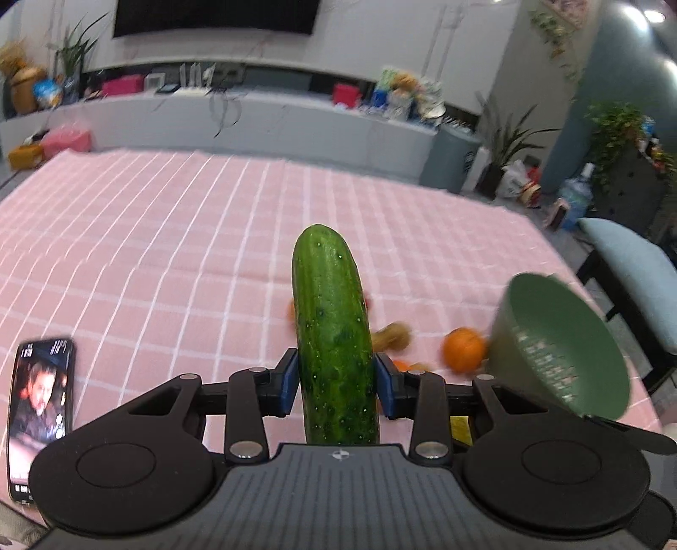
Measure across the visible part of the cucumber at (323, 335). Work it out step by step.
Real size ≈ 3.3 cm
Endpoints: (297, 338), (369, 332)
Size in the image = √((369 - 297)² + (338 - 332)²) = 72 px
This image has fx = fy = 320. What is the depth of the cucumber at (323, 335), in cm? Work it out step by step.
Distance = focal length · real size / size in the image = 320 · 3.3 / 72 = 14.7 cm
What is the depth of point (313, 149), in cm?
163.3
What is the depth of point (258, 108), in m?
1.432
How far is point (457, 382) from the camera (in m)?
0.290
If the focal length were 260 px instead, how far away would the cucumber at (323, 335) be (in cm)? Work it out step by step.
Distance = focal length · real size / size in the image = 260 · 3.3 / 72 = 11.9 cm
